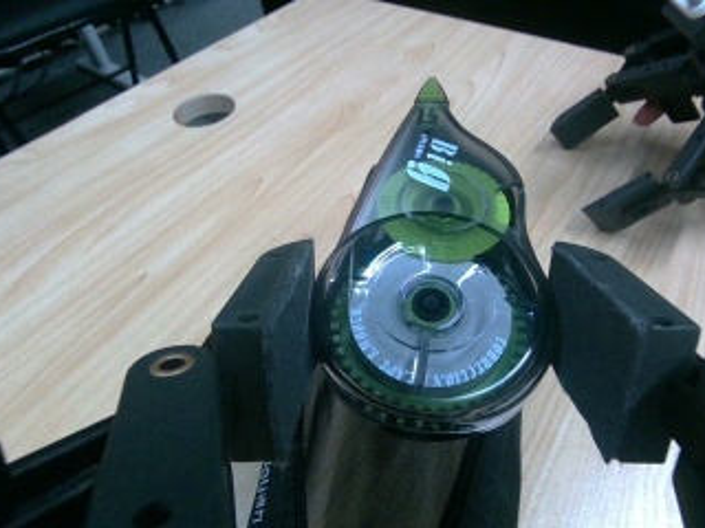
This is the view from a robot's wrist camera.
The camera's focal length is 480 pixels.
camera depth of point <485, 368>	8.8 centimetres
farther of point <534, 344> and point <76, 73>	point <76, 73>
the correction tape dispenser seen at <428, 298> ↔ point <194, 366> distance	4.4 centimetres
